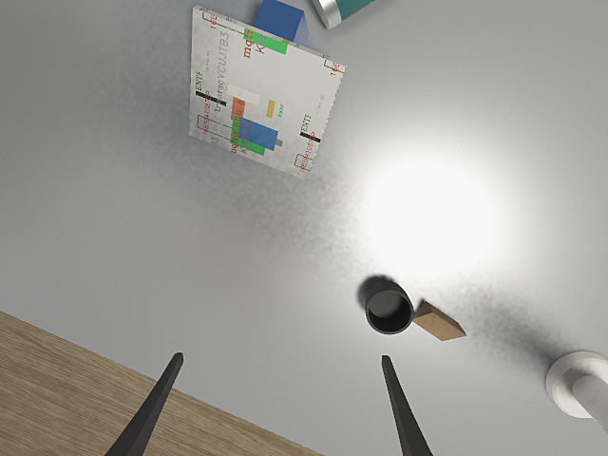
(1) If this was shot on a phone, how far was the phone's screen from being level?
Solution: 13 deg.
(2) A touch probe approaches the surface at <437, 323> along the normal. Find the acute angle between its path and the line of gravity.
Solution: 46 deg.
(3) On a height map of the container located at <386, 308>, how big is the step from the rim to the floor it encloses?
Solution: 3.8 cm.
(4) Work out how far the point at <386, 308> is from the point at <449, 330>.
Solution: 8.5 cm.
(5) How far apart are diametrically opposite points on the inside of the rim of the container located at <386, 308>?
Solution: 5.4 cm.
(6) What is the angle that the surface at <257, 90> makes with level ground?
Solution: 34 deg.
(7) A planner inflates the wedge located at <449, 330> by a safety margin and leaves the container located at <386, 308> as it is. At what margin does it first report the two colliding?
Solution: 1.6 cm.
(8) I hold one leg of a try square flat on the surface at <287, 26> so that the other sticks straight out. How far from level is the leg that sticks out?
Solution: 90 deg.
